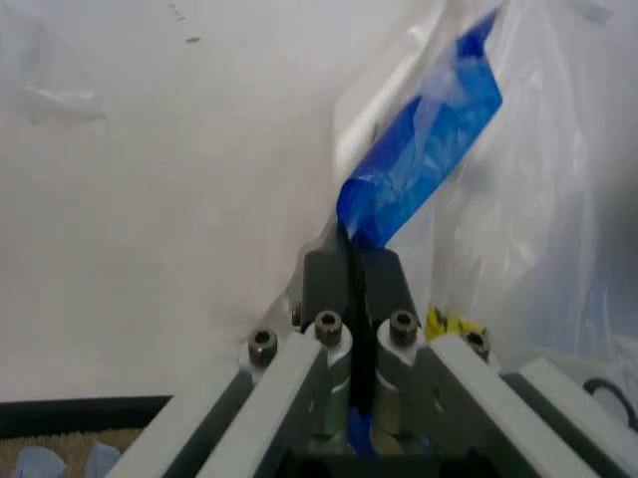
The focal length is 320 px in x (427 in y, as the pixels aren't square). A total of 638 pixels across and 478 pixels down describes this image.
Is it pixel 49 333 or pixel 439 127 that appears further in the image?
pixel 49 333

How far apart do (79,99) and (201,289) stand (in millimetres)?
201

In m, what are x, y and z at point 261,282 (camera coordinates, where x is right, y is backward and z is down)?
(-0.073, -0.429, 0.041)

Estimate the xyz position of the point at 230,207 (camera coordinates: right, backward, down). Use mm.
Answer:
(-99, -373, -29)

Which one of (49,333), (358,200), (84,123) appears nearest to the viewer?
(358,200)

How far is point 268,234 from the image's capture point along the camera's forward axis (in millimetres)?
402

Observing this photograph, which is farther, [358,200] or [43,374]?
[43,374]

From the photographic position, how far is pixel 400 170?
142 mm

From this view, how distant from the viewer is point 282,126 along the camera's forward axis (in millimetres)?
348

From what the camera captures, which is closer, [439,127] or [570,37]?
[439,127]

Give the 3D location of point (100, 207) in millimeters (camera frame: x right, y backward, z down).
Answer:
(-222, -330, -26)

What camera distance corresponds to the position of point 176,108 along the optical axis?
30.9 centimetres

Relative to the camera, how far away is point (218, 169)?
34.9 cm

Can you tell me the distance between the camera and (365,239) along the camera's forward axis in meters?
0.135

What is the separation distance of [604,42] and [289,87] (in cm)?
43.4

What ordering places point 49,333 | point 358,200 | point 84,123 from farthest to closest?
point 49,333
point 84,123
point 358,200

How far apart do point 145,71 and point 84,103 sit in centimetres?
5.7

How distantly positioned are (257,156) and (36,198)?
0.701 feet

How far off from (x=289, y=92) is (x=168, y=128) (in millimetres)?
123

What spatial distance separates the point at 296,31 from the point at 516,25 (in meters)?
0.269

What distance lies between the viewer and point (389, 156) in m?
0.144

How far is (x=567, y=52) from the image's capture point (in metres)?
0.420

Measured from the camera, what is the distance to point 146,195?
33.8 cm
